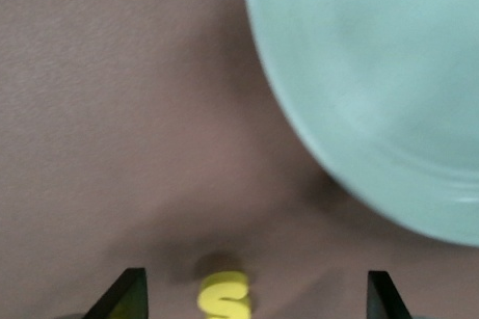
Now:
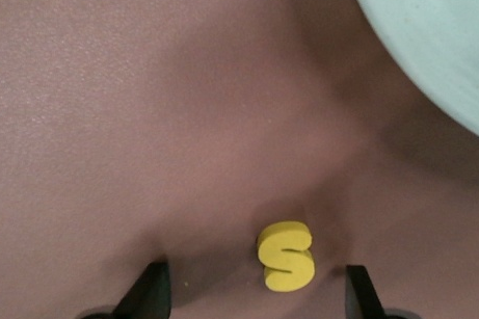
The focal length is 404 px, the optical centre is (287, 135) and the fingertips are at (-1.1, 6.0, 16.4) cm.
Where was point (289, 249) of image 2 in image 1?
[227, 298]
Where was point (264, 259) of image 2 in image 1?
[204, 305]
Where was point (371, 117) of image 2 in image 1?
[291, 173]
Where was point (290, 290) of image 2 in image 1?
out of view
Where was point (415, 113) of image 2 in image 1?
[327, 184]
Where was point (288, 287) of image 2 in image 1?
out of view
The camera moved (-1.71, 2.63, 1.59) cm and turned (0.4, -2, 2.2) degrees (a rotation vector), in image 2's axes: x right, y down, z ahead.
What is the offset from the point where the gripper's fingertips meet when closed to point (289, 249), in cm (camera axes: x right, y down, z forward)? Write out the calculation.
Same point in image 1: (227, 298)
Lens distortion: small
With the camera's turn undone = (227, 298) rotated by (-0.4, 2, -2.2) degrees = (248, 302)
Disparity in y = 302 - 249 = 53 px
Pixels from centre = 302 - 135 = 167 px
Depth = (focal length * move down - pixels from centre * move ahead) / disparity = (404 * 2.63 - 167 * 1.59) / 53 = (1062.52 - 265.53) / 53 = 796.99 / 53 = 15.0 cm
Right of the camera = (x - centre x) * depth / focal length = (289 - 287) * 15.0 / 404 = 0.1 cm
Down from the camera = (y - centre y) * depth / focal length = (249 - 135) * 15.0 / 404 = 4.2 cm
From the fingertips = (right, down, depth) - fingertips = (0.1, 4.2, 15.0) - (-1.1, 6.0, 16.4) = (1.2, -1.8, -1.4) cm
Between the fingers? no
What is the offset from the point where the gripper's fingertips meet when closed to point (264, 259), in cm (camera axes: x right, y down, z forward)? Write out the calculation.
Same point in image 1: (204, 305)
Lens distortion: small
With the camera's turn undone = (204, 305) rotated by (-0.4, 2, -2.2) degrees = (225, 310)
Disparity in y = 310 - 259 = 51 px
Pixels from centre = 310 - 135 = 175 px
Depth = (focal length * move down - pixels from centre * move ahead) / disparity = (404 * 2.63 - 175 * 1.59) / 51 = (1062.52 - 278.25) / 51 = 784.27 / 51 = 15.4 cm
Right of the camera = (x - centre x) * depth / focal length = (264 - 287) * 15.4 / 404 = -0.9 cm
Down from the camera = (y - centre y) * depth / focal length = (259 - 135) * 15.4 / 404 = 4.7 cm
From the fingertips = (right, down, depth) - fingertips = (-0.9, 4.7, 15.4) - (-1.1, 6.0, 16.4) = (0.2, -1.3, -1.0) cm
Between the fingers? maybe
